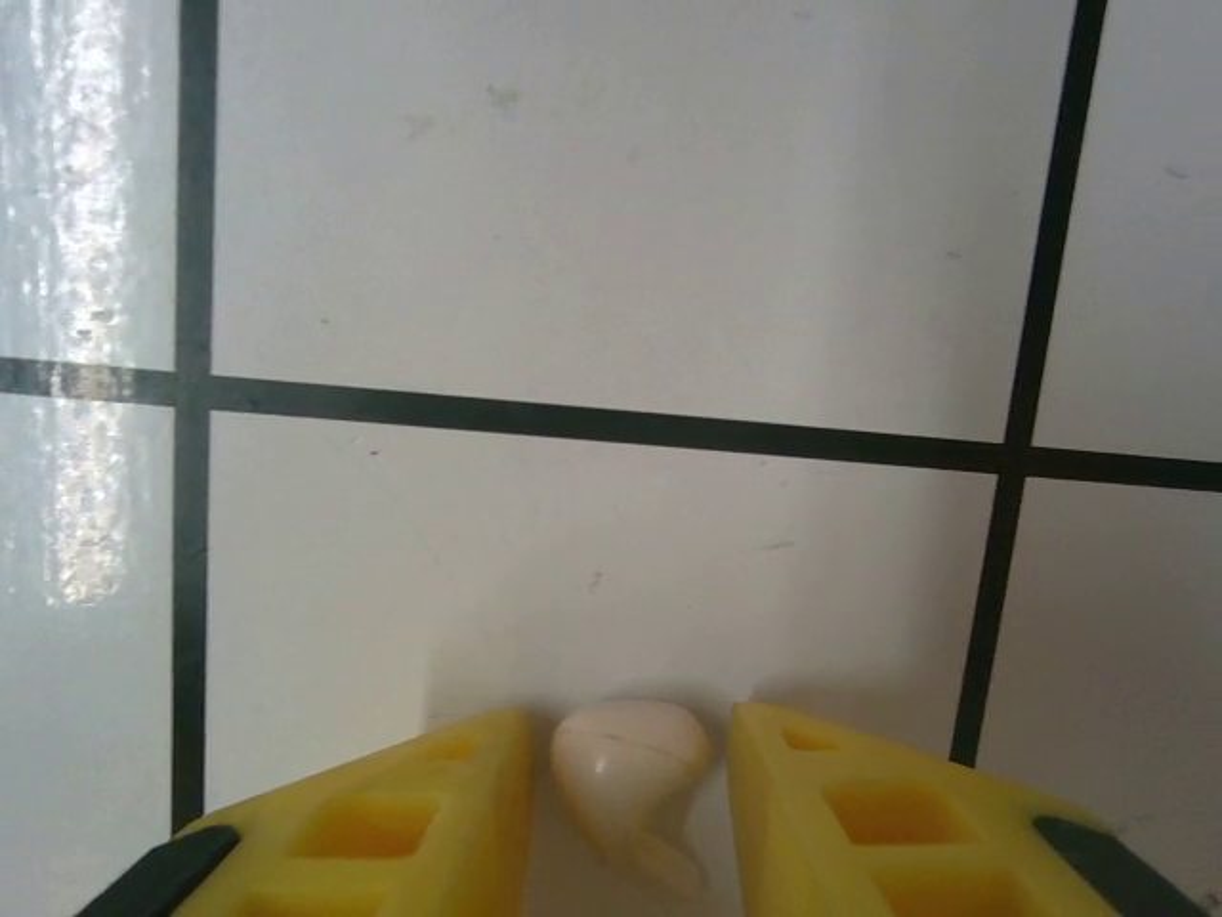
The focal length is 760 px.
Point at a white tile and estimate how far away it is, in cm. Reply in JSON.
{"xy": [631, 211], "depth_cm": 8.7}
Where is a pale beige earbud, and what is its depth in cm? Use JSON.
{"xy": [631, 761], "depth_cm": 8.6}
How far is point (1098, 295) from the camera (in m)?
0.094
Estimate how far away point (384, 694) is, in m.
0.093
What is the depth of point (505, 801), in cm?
7.6
